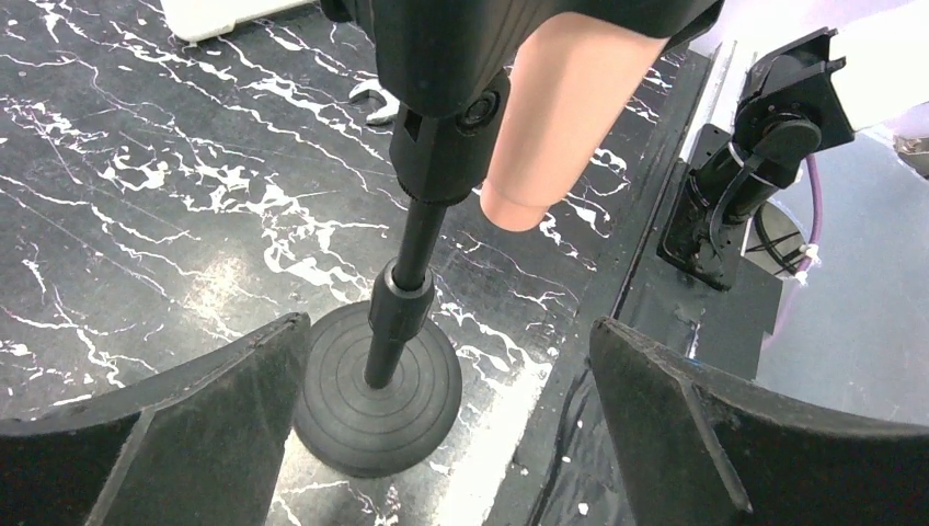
### If a sheet were pulled sideways across the picture so it covered the peach plastic toy microphone at pixel (585, 59) before the silver wrench at pixel (378, 119), which side would it come from, right or left?
A) left
B) right
B) right

### Suppose a cable pulls the silver wrench at pixel (378, 119) and the peach plastic toy microphone at pixel (585, 59) toward the lens at the same speed. Does the peach plastic toy microphone at pixel (585, 59) arrive first?
A) no
B) yes
B) yes

### Is the silver wrench at pixel (378, 119)'s center x pixel coordinate greater than the peach plastic toy microphone at pixel (585, 59)'s?
A) yes
B) no
B) no

